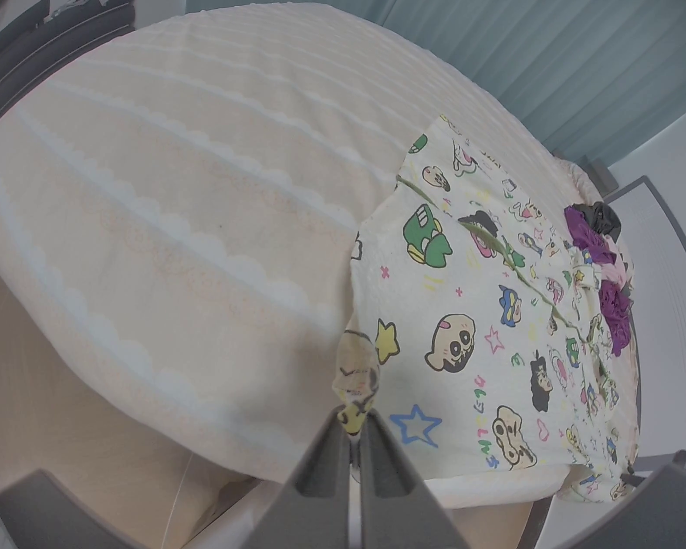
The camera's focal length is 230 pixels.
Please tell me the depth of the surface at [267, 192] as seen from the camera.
Roughly 15.9 cm.

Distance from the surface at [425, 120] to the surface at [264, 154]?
Roughly 28.4 cm.

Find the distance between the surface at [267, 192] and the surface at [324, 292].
Roughly 8.5 cm.

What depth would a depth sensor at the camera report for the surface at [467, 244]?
Roughly 19.4 cm.

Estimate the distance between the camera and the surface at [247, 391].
Roughly 10.7 cm.

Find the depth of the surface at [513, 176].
Roughly 37.5 cm.

